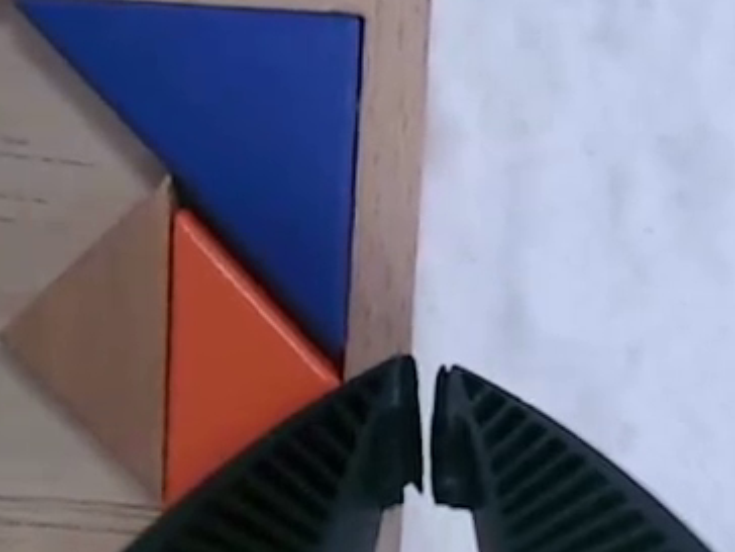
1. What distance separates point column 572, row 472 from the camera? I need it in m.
Close to 0.104 m.
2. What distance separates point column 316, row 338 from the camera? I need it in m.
Close to 0.136 m.
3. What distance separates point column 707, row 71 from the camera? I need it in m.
Close to 0.135 m.
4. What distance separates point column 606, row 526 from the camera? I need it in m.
Close to 0.094 m.
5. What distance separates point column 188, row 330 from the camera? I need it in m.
Close to 0.136 m.
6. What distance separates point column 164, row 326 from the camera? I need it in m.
Close to 0.136 m.
